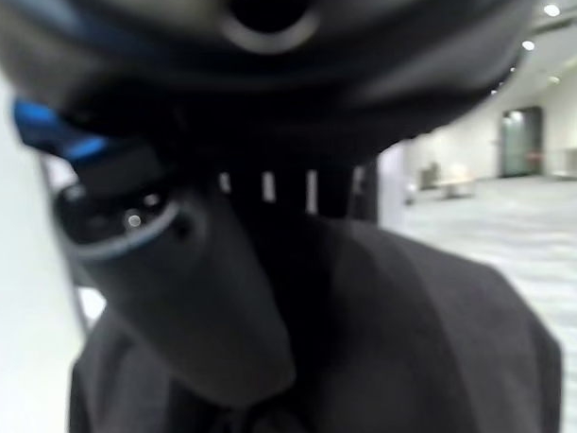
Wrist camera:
Operator: Is it point <448, 293> or point <238, 329> that's farther from the camera?
Robot: Point <448, 293> is more distant.
Operator: What is the depth value of point <475, 338> (cm)?
Robot: Its depth is about 9.0 cm.
Operator: Give the 3D distance separating point <76, 290> and point <431, 93>. In cm, please.
Robot: The distance is about 36.7 cm.
Operator: is the camera less than 4 cm away from point <378, 346>
Write 1 for yes and 0 for no.
Robot: 0
